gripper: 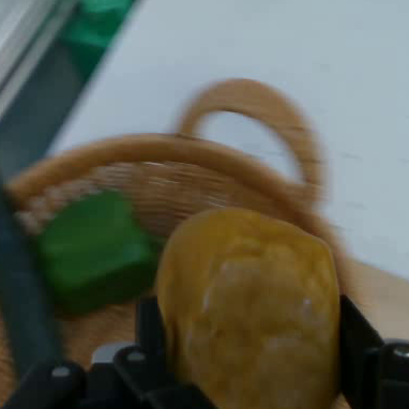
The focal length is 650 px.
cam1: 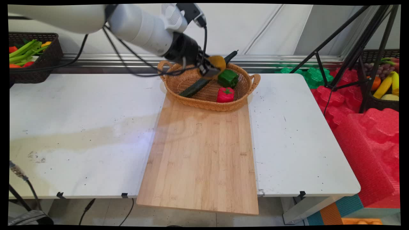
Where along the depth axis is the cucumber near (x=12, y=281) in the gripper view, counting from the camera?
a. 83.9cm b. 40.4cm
b
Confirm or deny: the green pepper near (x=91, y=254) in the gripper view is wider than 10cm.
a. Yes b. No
b
